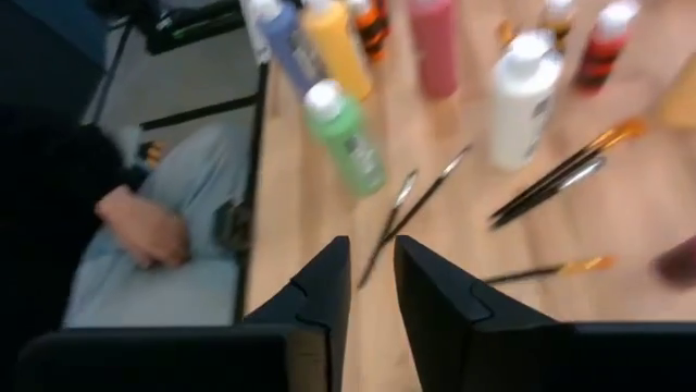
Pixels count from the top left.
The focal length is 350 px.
which one's farther from the fingertips, the teal bottle near (332, 108) or the yellow-orange bottle near (327, 25)?
A) the teal bottle B) the yellow-orange bottle

B

right or left: the small pink bottle near (431, 56) position relative to gripper in the photo?
A) left B) right

B

Retreating from the small pink bottle near (431, 56): gripper down or up in the image?
A) up B) down

B

